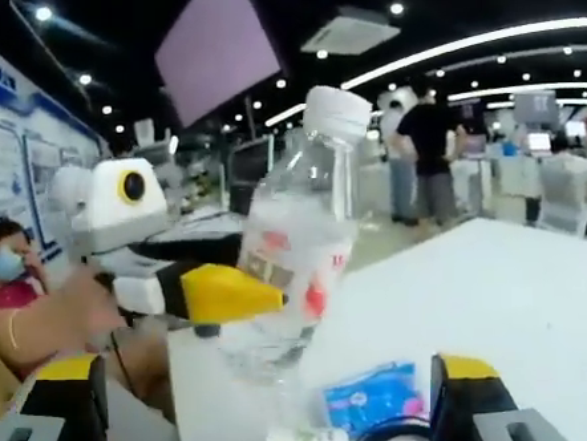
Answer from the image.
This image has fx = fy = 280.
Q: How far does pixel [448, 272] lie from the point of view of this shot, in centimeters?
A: 61.6 centimeters
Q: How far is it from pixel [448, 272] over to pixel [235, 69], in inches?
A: 28.4 inches
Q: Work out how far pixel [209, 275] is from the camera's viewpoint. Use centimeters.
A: 12.8 centimeters
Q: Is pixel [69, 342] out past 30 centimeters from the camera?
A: no
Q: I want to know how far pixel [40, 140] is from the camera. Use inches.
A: 72.0 inches
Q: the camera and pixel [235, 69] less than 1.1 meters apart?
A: yes
